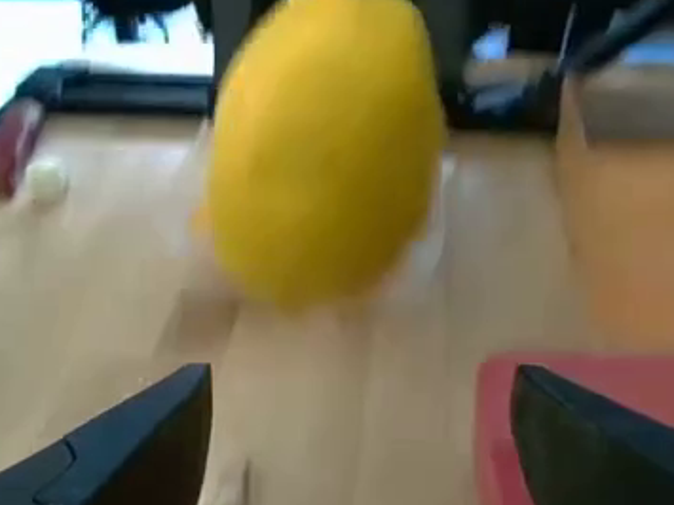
Q1. Say the depth of the spot at pixel <359, 365>.
A) 387 mm
B) 1176 mm
C) 222 mm
D) 674 mm
A1. A

Q2. Depth of the spot at pixel <18, 179> from the viewer?
A) 384 mm
B) 540 mm
A2. B

Q3. How far apart are the spot at pixel <124, 185> and the spot at pixel <359, 365> in real space, point to point?
A) 196 mm
B) 421 mm
C) 287 mm
A3. C

